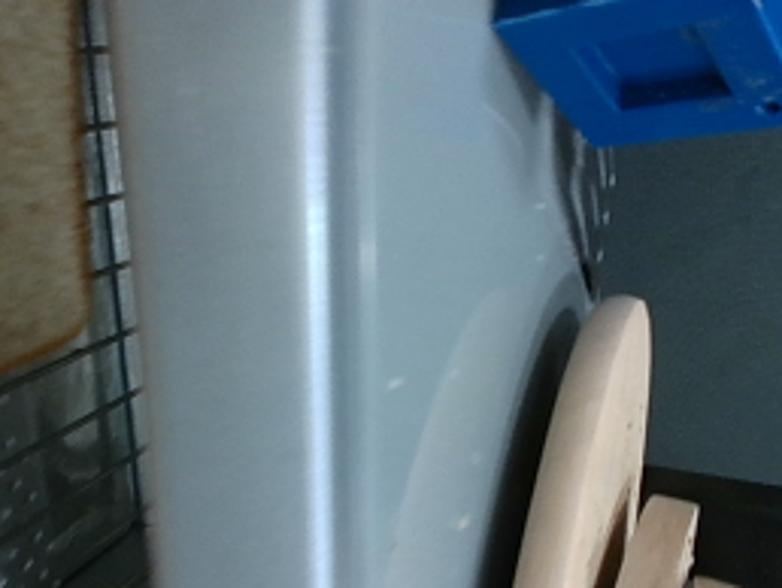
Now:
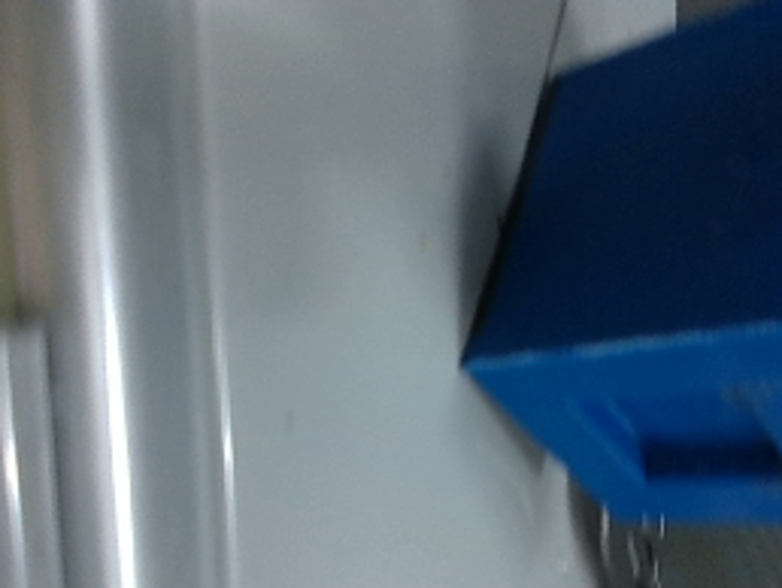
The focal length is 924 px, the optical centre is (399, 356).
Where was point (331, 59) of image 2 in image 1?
out of view
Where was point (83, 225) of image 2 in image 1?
out of view
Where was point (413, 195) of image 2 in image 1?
out of view
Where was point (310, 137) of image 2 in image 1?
out of view
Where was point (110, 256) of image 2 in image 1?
out of view
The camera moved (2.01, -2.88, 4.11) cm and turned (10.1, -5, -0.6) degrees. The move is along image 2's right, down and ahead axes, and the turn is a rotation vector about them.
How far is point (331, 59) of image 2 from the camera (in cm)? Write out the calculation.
In image 1: out of view, so can't triangulate
Depth by eye: about 8.3 cm
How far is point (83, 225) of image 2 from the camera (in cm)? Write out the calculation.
In image 1: out of view, so can't triangulate
Depth by eye: about 6.2 cm
